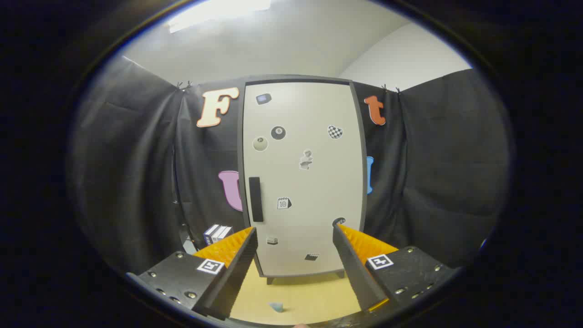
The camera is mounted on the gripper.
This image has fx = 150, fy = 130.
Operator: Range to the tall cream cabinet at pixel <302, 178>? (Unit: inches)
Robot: 16.1 in
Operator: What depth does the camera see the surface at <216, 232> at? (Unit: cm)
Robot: 61.2 cm
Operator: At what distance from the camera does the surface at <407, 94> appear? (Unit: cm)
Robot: 79.6 cm
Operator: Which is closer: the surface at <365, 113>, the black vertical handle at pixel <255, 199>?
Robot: the black vertical handle at pixel <255, 199>
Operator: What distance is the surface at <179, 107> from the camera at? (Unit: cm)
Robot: 74.0 cm
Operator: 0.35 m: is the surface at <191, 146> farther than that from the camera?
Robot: yes
